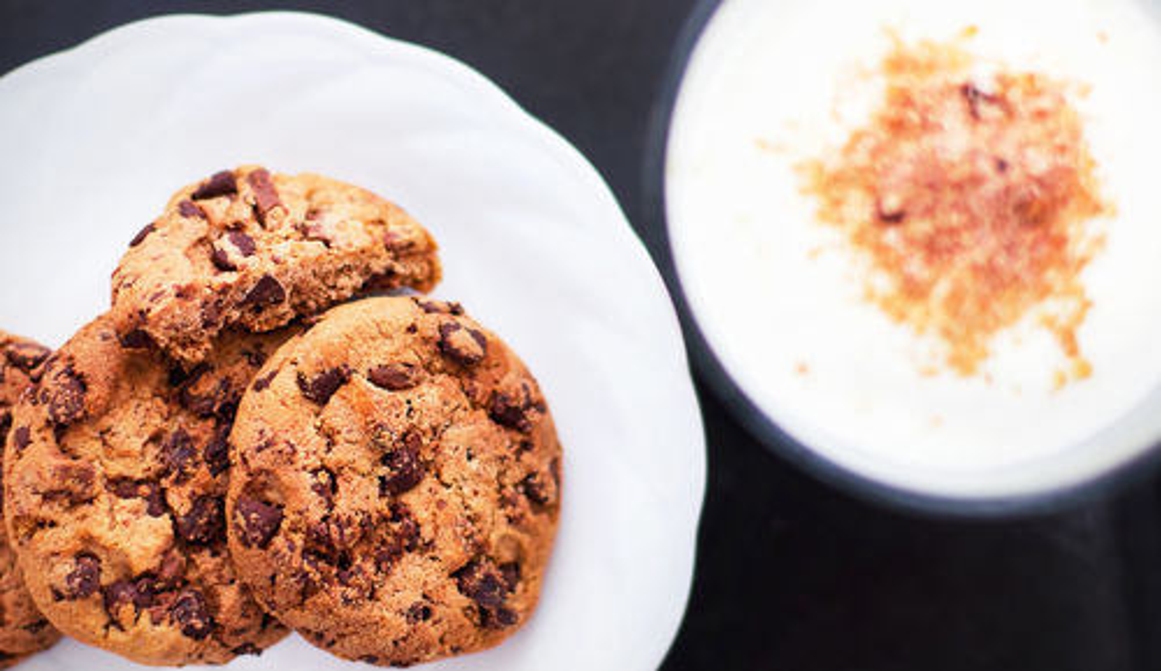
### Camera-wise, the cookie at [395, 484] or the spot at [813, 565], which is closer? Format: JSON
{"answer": "cookie at [395, 484]"}

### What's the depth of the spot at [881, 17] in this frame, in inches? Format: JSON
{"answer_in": 10.1}

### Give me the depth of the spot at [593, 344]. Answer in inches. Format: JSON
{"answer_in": 11.4}

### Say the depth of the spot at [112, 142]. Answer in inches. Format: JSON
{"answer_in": 11.5}

